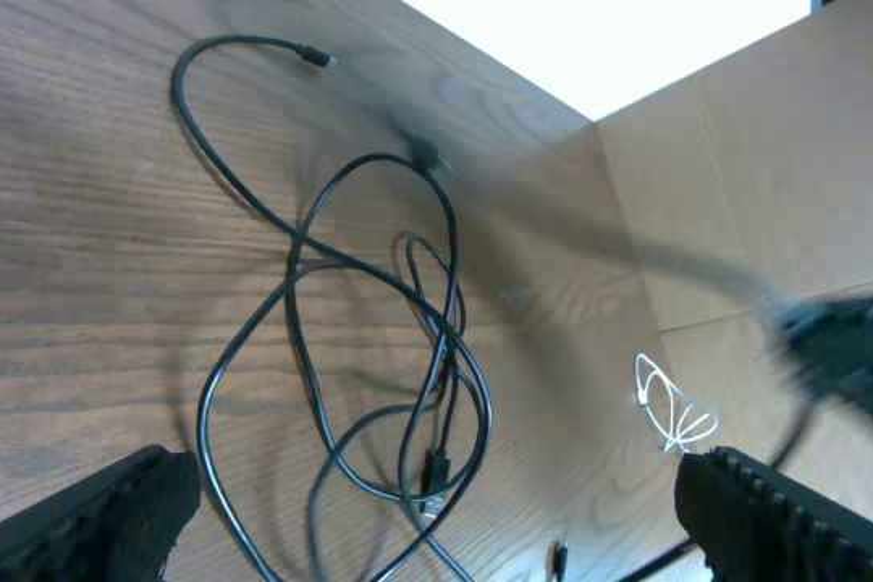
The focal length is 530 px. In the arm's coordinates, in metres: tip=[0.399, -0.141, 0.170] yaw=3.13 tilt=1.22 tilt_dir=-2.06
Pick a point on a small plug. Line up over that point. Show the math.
Small plug: pixel (435, 469)
Spot straight below the gripper: (57, 532)
Gap right in the picture ≈ 0.210 m
Gap up in the picture ≈ 0.056 m
Picture right, in the arm's axes = (cos(yaw), sin(yaw)) = (cos(3.13), sin(3.13)) = (-1.000, 0.012)
Picture up, in the arm's axes = (-sin(yaw), cos(yaw)) = (-0.012, -1.000)
Move = gap right · picture right + gap up · picture up = 0.210 · (-1.000, 0.012) + 0.056 · (-0.012, -1.000) = (-0.211, -0.053) m
Goal = tip + move = (0.399, -0.141) + (-0.211, -0.053) = (0.188, -0.194) m
Length of the move = √((-0.211)² + (-0.053)²) = 0.218 m
Lined up to begin with (within 0.02 m)? 0.218 ≥ 0.02, so no
